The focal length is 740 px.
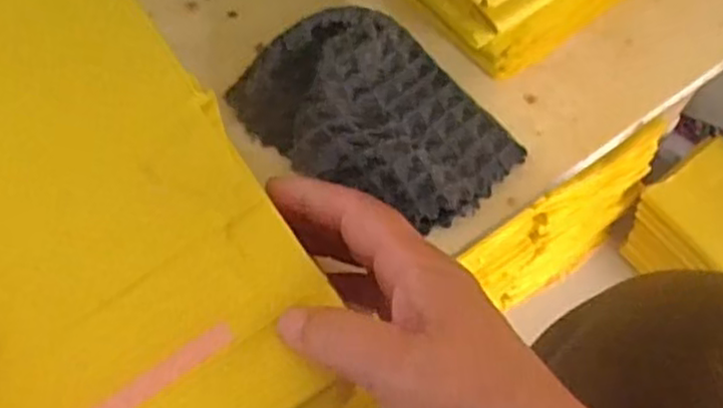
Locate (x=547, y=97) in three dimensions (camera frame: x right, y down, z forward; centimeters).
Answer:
(10.3, -5.9, 41.0)

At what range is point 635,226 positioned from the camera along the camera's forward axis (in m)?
0.773

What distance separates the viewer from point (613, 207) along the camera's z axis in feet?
2.478

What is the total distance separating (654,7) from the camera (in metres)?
0.440

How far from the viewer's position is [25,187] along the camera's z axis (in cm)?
30.1

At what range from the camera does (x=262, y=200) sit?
0.289m

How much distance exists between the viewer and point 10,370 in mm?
269

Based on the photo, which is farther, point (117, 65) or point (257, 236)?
point (117, 65)

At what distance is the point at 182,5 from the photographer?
44.6 cm

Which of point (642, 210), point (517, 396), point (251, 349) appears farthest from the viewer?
point (642, 210)

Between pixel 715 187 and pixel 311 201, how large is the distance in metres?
0.628

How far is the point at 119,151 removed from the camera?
11.82 inches

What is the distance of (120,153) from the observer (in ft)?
0.985

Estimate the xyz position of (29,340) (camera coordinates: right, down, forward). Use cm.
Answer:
(-12.4, 5.1, 27.5)

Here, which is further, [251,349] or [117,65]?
[117,65]

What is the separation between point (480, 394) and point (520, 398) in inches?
0.59

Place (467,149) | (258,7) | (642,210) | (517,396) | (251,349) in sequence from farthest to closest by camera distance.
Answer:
(642,210) > (258,7) > (467,149) > (251,349) > (517,396)

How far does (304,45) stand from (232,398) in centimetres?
21.0

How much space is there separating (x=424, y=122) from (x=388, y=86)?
2.9 cm

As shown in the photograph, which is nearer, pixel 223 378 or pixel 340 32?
pixel 223 378

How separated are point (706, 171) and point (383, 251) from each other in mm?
635

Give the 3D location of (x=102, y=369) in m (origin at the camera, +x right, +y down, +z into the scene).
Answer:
(-0.094, 0.060, 0.267)

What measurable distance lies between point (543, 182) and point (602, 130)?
0.153 ft
